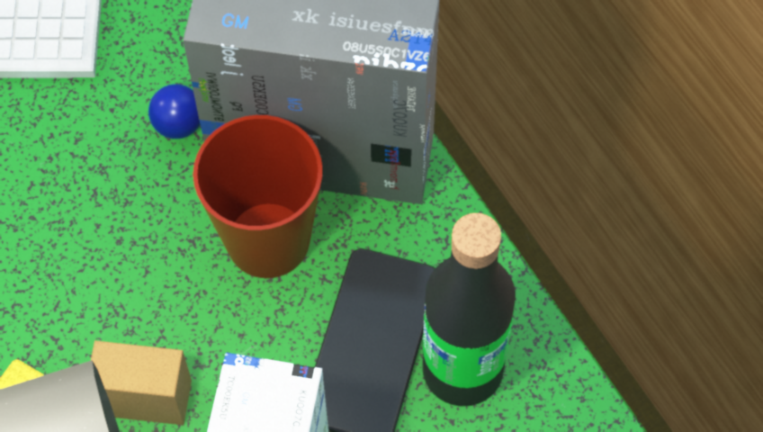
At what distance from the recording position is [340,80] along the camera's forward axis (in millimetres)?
1189

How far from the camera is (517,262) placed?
1.32 meters

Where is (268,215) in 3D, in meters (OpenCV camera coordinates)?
(-0.086, 0.000, 1.334)

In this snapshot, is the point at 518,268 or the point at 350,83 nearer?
the point at 350,83

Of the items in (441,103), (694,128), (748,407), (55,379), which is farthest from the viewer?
(441,103)

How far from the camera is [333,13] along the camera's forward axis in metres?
1.18

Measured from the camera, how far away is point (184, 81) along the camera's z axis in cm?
139.1

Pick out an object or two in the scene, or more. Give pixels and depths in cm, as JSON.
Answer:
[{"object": "cup", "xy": [260, 192], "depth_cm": 132.4}]

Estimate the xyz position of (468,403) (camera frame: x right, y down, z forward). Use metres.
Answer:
(0.063, 0.136, 1.266)

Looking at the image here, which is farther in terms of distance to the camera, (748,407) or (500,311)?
(748,407)

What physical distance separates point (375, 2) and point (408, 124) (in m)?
0.10

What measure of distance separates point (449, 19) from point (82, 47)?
916mm

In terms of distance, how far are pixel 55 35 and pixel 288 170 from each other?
0.24 meters

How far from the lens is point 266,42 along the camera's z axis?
1.17 metres

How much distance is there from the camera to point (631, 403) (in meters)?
2.27

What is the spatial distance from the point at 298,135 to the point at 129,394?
21.8 centimetres

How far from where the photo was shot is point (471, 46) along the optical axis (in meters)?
2.21

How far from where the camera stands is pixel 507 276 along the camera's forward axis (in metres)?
1.15
